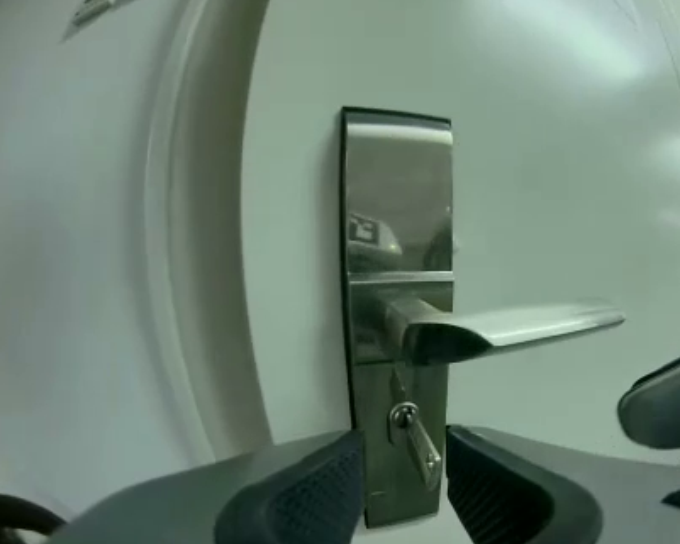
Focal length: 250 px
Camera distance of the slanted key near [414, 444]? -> 5.7 inches
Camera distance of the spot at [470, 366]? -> 6.2 inches
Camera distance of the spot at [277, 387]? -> 6.2 inches
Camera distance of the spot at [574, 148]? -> 5.9 inches
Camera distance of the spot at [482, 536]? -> 1.9 inches
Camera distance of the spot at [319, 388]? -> 6.2 inches
